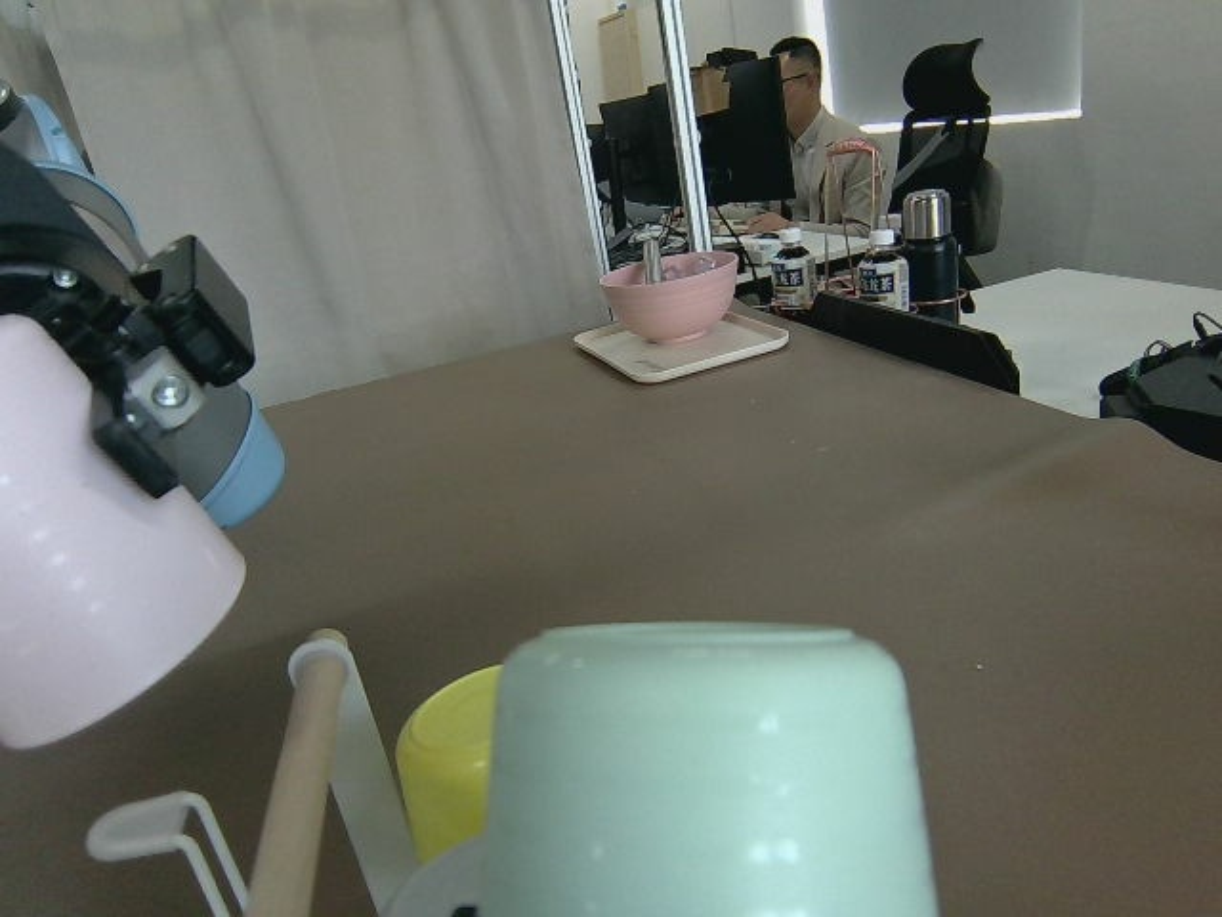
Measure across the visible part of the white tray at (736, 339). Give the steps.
True size ≈ 26.0 cm
Edge pixels: (594, 356), (786, 340)
Size in pixels = √((786 − 594)² + (356 − 340)²) = 193 px
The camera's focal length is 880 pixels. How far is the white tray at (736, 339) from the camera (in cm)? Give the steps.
Depth = focal length × true size ÷ size in pixels = 880 × 26.0 ÷ 193 = 118.5 cm
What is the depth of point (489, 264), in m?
1.908
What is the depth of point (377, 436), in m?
1.085
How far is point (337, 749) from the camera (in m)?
0.290
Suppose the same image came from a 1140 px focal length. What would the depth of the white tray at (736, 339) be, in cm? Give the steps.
Depth = focal length × true size ÷ size in pixels = 1140 × 26.0 ÷ 193 = 153.6 cm
